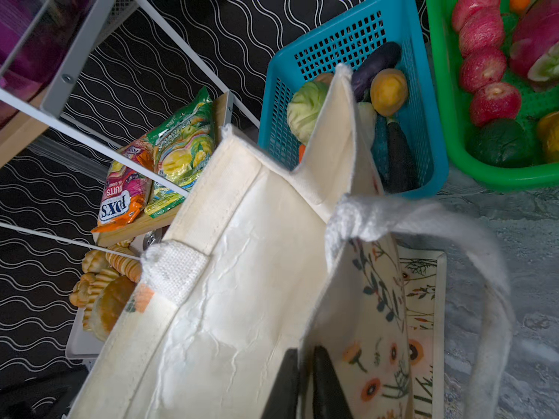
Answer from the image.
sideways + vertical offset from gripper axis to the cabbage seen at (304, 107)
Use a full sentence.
It's 0.1 inches right and 2.2 inches up in the gripper's frame.
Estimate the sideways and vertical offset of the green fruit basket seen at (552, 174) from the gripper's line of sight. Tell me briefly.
Shift it 8.7 inches right and 0.8 inches up.
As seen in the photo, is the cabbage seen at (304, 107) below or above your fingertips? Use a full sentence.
In the photo, the cabbage seen at (304, 107) is above the fingertips.
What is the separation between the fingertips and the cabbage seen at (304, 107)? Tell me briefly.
14.6 inches from the fingertips.
